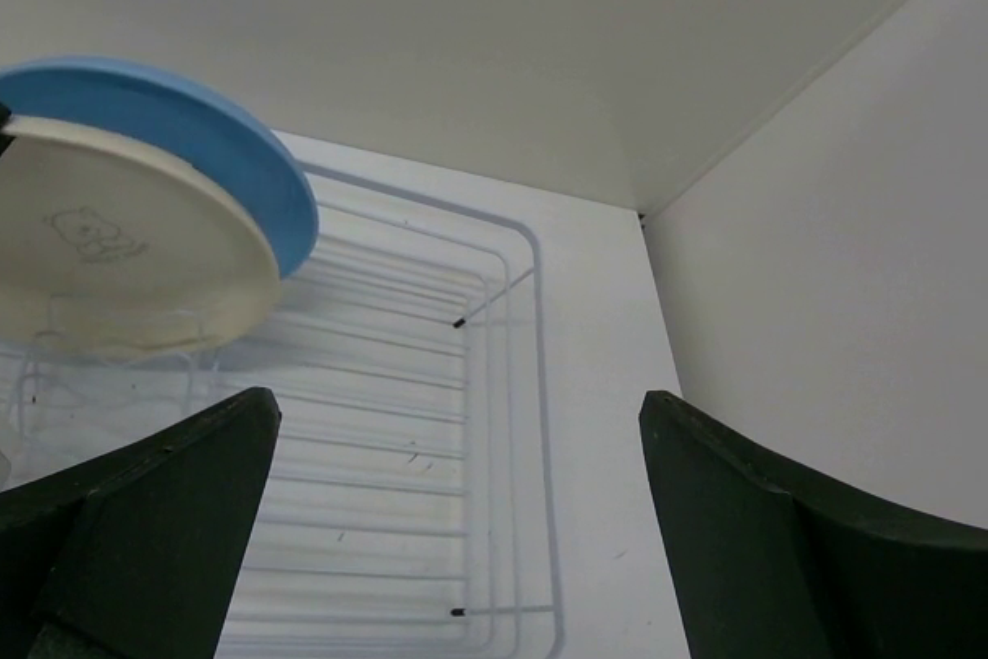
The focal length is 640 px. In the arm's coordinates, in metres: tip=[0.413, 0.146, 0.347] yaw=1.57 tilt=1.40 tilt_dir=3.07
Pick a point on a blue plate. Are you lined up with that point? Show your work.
Blue plate: at (147, 104)
Where the gripper would land if it went straight down: (277, 577)
Offset right in the picture ≈ -0.119 m
Offset up in the picture ≈ 0.196 m
Picture right, in the arm's axes = (cos(yaw), sin(yaw)) = (cos(1.57), sin(1.57)) = (0.001, 1.000)
Picture up, in the arm's axes = (-sin(yaw), cos(yaw)) = (-1.000, 0.001)
Move = offset right × picture right + offset up × picture up = -0.119 × (0.001, 1.000) + 0.196 × (-1.000, 0.001) = (-0.196, -0.119) m
Goal = tip + move = (0.413, 0.146) + (-0.196, -0.119) = (0.217, 0.027) m
Distance to move = √((-0.196)² + (-0.119)²) = 0.229 m
Lined up (within 0.02 m)? 0.229 ≥ 0.02, so no
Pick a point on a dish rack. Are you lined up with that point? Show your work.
Dish rack: at (404, 545)
Where the gripper would land if it went straight down: (277, 577)
Offset right in the picture ≈ 0.086 m
Offset up in the picture ≈ 0.028 m
Picture right, in the arm's axes = (cos(yaw), sin(yaw)) = (cos(1.57), sin(1.57)) = (0.001, 1.000)
Picture up, in the arm's axes = (-sin(yaw), cos(yaw)) = (-1.000, 0.001)
Move = offset right × picture right + offset up × picture up = 0.086 × (0.001, 1.000) + 0.028 × (-1.000, 0.001) = (-0.028, 0.086) m
Goal = tip + move = (0.413, 0.146) + (-0.028, 0.086) = (0.385, 0.232) m
Distance to move = √((-0.028)² + 0.086²) = 0.090 m
Lined up (within 0.02 m)? 0.090 ≥ 0.02, so no
